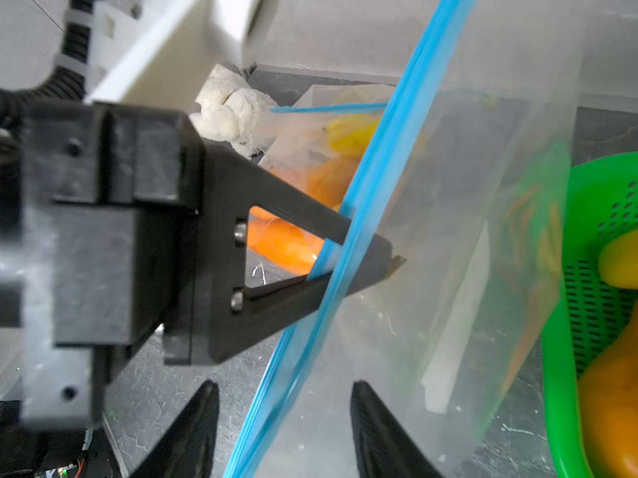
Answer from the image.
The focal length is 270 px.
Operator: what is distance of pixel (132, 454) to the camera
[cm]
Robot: It's 35.8 centimetres away.
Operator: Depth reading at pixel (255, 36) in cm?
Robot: 9.4 centimetres, roughly.
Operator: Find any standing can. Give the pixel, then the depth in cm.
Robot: I can't find the standing can in this picture.
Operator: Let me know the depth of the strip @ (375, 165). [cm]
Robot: The camera is 11.1 centimetres from the strip @ (375, 165).
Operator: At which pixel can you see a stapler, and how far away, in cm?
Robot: I don't see any stapler in this image.
